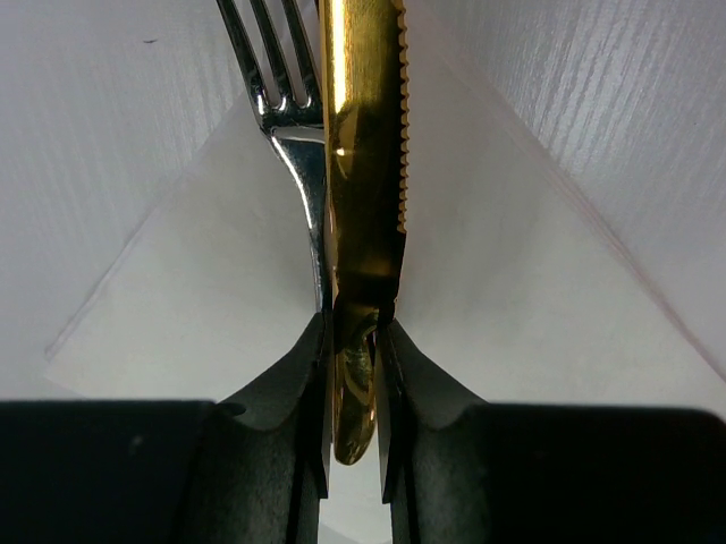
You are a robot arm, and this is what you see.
Relative to the gripper, is the paper napkin at column 170, row 295 on the left?
[a] Yes [b] No
Answer: a
The gripper must shift which way to line up with the fork at column 297, row 116, left or right?
[a] right [b] left
Answer: b
What lateral offset do the fingertips have to make up to be aligned with the gold knife at column 361, row 170 in mm?
Answer: 3 mm to the right
